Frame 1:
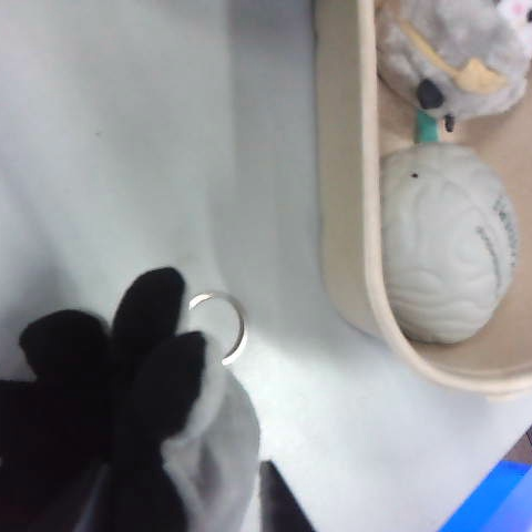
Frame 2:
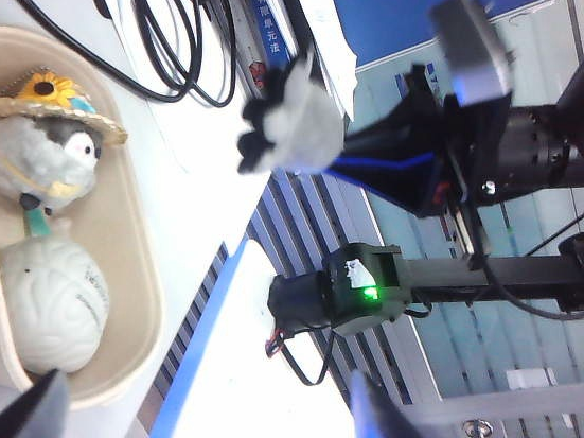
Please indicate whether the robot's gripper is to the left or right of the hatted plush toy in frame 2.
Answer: right
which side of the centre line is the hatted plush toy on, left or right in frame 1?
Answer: left
